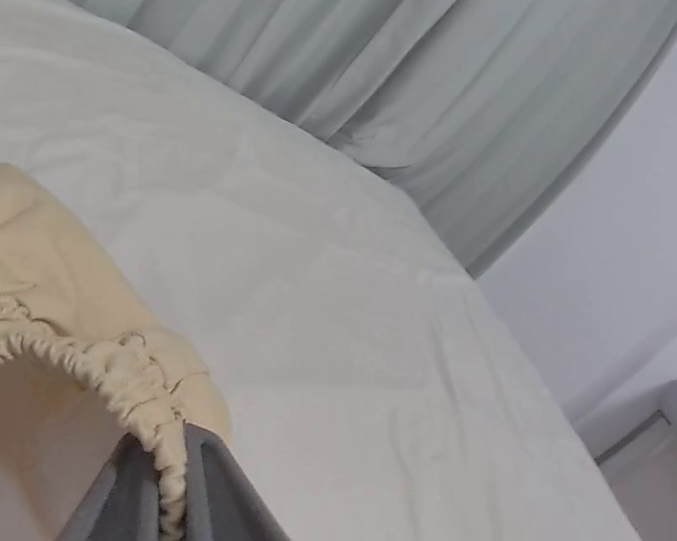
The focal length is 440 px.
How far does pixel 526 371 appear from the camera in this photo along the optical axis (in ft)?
3.812

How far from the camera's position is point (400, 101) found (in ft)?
4.785

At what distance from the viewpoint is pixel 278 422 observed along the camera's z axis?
1.189 feet

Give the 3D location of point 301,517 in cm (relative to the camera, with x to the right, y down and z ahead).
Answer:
(-1.6, 18.4, 31.5)

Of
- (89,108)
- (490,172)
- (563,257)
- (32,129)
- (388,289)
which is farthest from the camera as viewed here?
(563,257)

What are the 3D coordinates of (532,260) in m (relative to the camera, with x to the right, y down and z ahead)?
(0.948, -0.031, 2.203)

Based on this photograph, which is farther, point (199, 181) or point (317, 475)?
point (199, 181)

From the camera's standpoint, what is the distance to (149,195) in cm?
43.7

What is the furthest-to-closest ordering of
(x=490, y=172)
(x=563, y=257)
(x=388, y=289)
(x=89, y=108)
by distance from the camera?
(x=563, y=257) → (x=490, y=172) → (x=388, y=289) → (x=89, y=108)

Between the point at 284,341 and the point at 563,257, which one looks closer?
the point at 284,341

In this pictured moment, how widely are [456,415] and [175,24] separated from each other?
105.8cm

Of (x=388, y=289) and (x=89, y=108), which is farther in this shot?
(x=388, y=289)

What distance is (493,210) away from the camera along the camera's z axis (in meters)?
2.081

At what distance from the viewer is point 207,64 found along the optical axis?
3.576 feet

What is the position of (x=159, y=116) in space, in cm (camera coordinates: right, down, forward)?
(-27.2, -24.5, 62.0)

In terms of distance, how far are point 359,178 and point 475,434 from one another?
892 millimetres

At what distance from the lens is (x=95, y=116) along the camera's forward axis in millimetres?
468

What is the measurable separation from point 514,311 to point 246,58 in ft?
5.689

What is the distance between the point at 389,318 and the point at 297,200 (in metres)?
0.260

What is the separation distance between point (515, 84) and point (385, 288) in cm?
124.6

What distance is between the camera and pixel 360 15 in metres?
1.209

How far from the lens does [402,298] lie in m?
0.813

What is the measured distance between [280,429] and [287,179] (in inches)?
22.48
